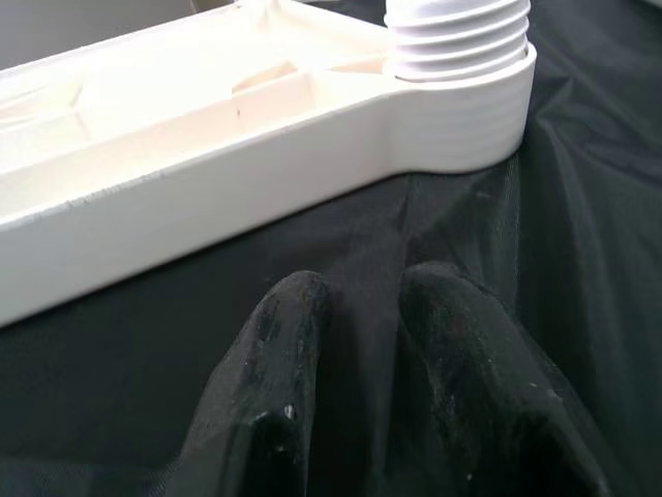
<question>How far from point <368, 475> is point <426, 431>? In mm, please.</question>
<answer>Around 14 mm.</answer>
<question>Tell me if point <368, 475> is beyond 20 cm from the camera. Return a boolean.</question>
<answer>false</answer>
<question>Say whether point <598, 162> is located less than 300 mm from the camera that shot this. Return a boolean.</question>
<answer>true</answer>
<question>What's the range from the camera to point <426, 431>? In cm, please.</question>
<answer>Close to 8.3 cm.</answer>
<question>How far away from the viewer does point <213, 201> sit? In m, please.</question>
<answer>Close to 0.136 m.</answer>
